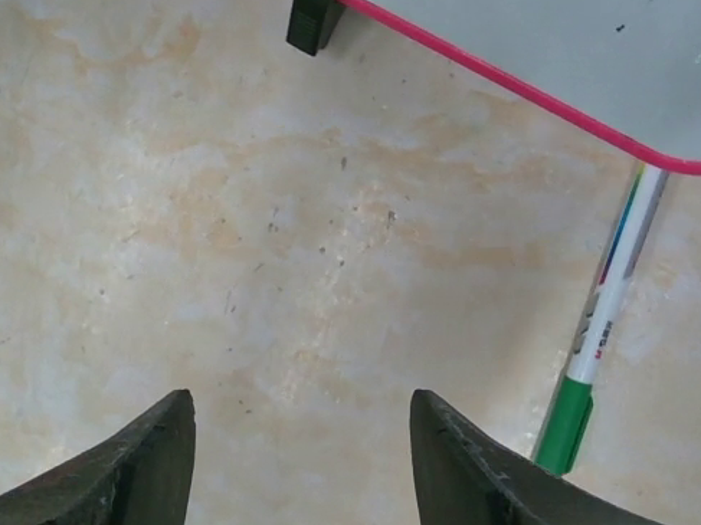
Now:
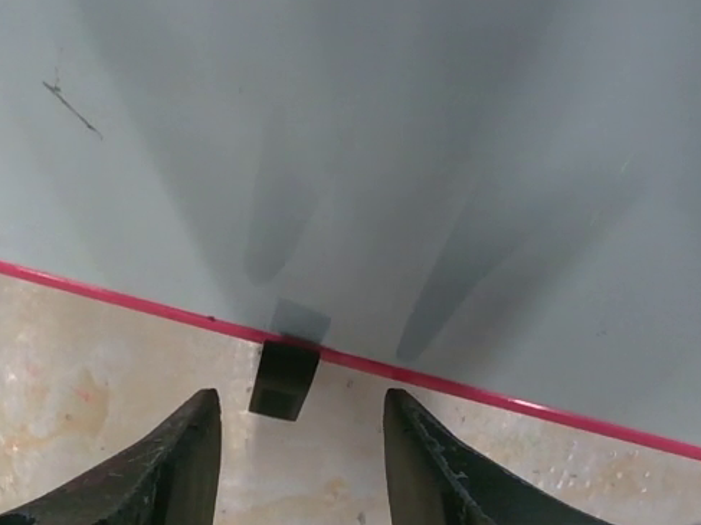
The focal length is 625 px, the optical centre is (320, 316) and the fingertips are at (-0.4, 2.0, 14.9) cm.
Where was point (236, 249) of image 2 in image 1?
out of view
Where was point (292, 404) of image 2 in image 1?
[315, 42]
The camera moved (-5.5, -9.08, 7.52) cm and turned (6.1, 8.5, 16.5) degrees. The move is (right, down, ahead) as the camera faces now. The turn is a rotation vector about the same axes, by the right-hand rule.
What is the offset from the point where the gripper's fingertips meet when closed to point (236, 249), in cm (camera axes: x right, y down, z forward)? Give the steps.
Same point in image 1: out of view, so can't triangulate
Estimated depth ≈ 13.4 cm
Right of the camera = (x − centre x) × depth ÷ focal length = (236 − 320) × 13.4 ÷ 625 = -1.8 cm
Down from the camera = (y − centre y) × depth ÷ focal length = (249 − 316) × 13.4 ÷ 625 = -1.4 cm
Offset = (right, down, depth) − fingertips = (-1.8, -1.4, 13.4) − (-0.4, 2.0, 14.9) = (-1.4, -3.4, -1.5) cm
Would closing now pinch that exact spot? no
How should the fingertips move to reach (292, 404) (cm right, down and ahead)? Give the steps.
Same point in image 1: (315, 42)
Lens distortion: small
Without the rotation = (315, 42) rotated by (-6.1, -8.5, -16.5) degrees = (157, 138)
Parallax in y = 138 − 404 = -266 px
Pixels from centre = 138 − 316 = -178 px
Depth = (focal length × move down − pixels from centre × move ahead) ÷ parallax = (625 × (-9.08) − (-178) × 7.52) ÷ (-266) = (-5675 − (-1338.56)) ÷ (-266) = -4336.44 ÷ (-266) = 16.3 cm
Right of the camera = (x − centre x) × depth ÷ focal length = (292 − 320) × 16.3 ÷ 625 = -0.7 cm
Down from the camera = (y − centre y) × depth ÷ focal length = (404 − 316) × 16.3 ÷ 625 = 2.3 cm
Offset = (right, down, depth) − fingertips = (-0.7, 2.3, 16.3) − (-0.4, 2.0, 14.9) = (-0.3, 0.3, 1.4) cm
Would closing now pinch that exact spot? maybe
